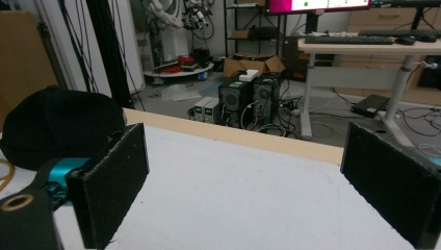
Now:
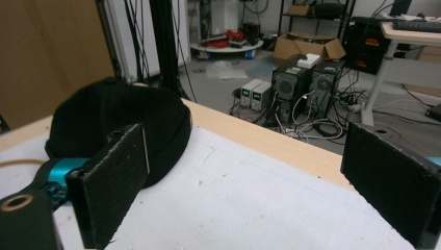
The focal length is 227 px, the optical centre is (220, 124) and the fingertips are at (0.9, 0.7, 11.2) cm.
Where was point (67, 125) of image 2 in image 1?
[18, 126]
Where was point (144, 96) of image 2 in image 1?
[82, 98]
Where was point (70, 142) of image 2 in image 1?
[22, 136]
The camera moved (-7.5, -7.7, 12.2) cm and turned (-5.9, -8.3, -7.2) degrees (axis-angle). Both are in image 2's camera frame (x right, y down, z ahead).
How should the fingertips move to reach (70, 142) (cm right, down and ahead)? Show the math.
Same point in image 1: (22, 136)
Lens distortion: small
With the camera's turn undone = (22, 136) rotated by (5.9, 8.3, 7.2) degrees = (74, 92)
Shift in y = 92 − 142 = -50 px
Pixels from centre = 92 − 124 = -32 px
Depth = (focal length × move down − pixels from centre × move ahead) / shift = (227 × (-7.7) − (-32) × 12.2) / (-50) = (-1747.9 − (-390.4)) / (-50) = -1357.5 / (-50) = 27.1 cm
Right of the camera ≈ -18.1 cm
Down from the camera ≈ 2.1 cm
From the fingertips = (right, down, depth) − fingertips = (-18.1, 2.1, 27.1) − (0.9, 0.7, 11.2) = (-19.0, 1.4, 15.9) cm
Between the fingers? no
